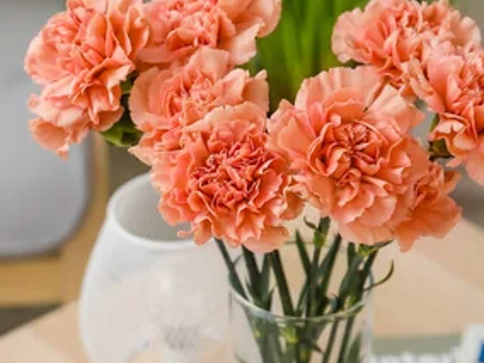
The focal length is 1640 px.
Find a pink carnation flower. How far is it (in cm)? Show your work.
Pixel: (350, 149)
Opposite edges: (326, 72), (379, 241)
Size in pixels = sqrt((379 - 326)**2 + (241 - 72)**2) = 177 px
Actual size ~ 7.2 cm
Depth = focal length * actual size / size in pixels = 1640 * 7.2 / 177 = 66.7 cm
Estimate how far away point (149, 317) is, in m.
0.94
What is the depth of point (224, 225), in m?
0.68
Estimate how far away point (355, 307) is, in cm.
77.4
